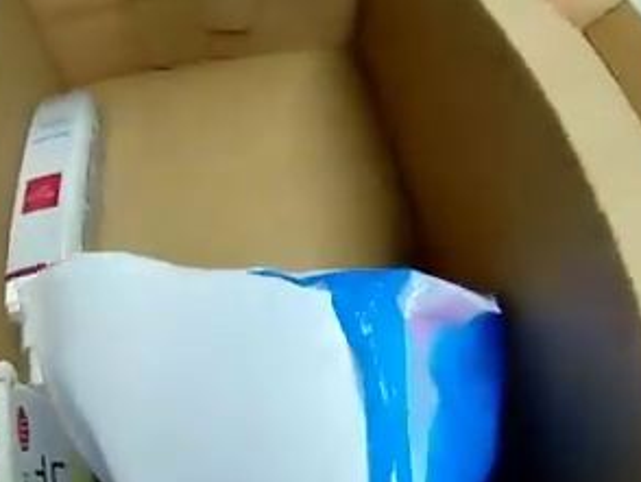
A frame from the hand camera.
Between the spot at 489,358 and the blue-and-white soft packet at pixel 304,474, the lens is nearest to the blue-and-white soft packet at pixel 304,474.
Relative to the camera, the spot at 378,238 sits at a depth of 0.165 m.
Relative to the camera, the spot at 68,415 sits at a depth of 0.067 m.
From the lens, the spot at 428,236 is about 0.156 m away.
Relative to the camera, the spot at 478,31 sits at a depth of 0.109 m.
